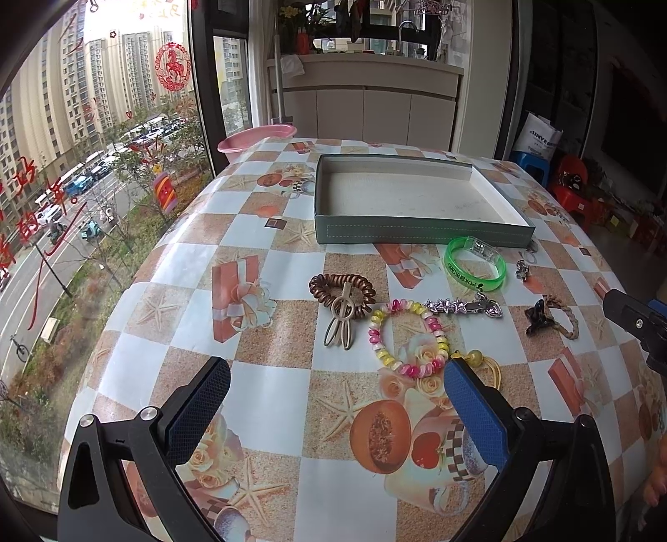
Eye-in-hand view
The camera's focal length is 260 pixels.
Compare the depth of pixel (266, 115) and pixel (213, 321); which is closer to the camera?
pixel (213, 321)
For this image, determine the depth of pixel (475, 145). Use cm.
125.2 centimetres
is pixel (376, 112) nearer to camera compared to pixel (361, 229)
nope
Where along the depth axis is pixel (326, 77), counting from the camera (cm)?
115.2 centimetres
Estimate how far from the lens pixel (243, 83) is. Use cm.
117.2 centimetres
